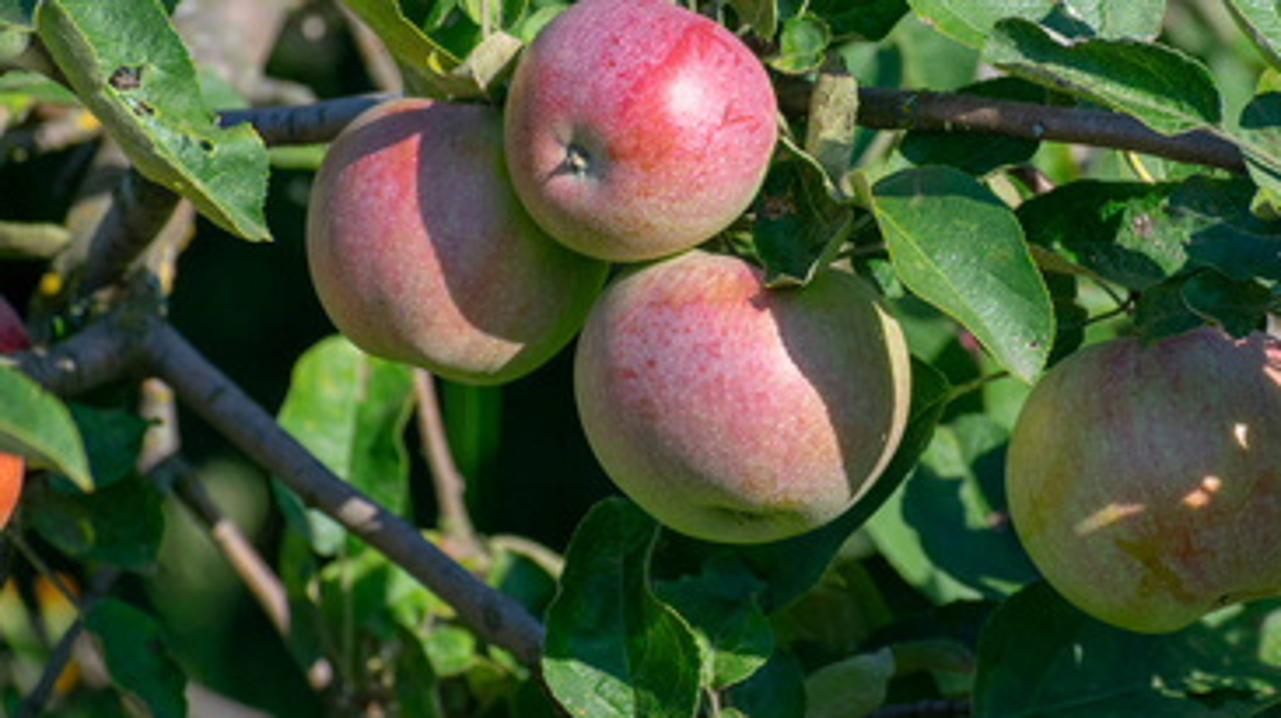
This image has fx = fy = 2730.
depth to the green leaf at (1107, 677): 672 millimeters
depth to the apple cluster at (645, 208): 561 millimeters
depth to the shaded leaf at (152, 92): 549 millimeters
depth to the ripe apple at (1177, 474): 589 millimeters
